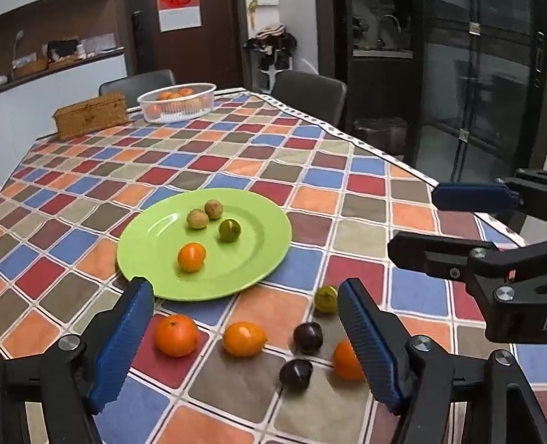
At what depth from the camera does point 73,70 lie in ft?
4.758

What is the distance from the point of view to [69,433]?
0.044 metres

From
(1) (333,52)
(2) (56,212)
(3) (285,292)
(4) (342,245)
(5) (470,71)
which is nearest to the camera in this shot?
(3) (285,292)

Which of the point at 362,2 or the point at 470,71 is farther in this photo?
the point at 362,2

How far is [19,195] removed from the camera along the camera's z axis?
52.2 centimetres

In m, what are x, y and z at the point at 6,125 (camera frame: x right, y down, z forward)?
(-1.666, -0.581, 1.323)

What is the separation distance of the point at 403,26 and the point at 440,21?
74.54 inches

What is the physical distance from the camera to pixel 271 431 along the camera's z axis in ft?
0.654

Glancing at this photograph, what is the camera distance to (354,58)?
1.990m

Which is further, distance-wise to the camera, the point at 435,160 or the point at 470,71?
the point at 435,160

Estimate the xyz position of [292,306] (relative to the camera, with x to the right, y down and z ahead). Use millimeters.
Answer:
(20, 86, 306)

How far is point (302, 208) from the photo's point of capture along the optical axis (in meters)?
0.452

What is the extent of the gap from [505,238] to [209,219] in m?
0.445

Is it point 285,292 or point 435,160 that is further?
point 435,160

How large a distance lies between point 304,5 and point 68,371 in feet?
7.579

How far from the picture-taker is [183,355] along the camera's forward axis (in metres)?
0.249

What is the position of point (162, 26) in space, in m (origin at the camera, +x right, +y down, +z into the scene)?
(-0.832, -1.511, 1.927)

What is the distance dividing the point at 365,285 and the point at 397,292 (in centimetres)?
3.8

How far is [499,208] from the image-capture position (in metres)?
0.153

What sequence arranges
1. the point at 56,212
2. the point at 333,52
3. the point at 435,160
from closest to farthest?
the point at 56,212 → the point at 435,160 → the point at 333,52

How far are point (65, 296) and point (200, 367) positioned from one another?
0.198 m

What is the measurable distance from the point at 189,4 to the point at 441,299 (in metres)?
2.554

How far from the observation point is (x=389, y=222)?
0.416 m
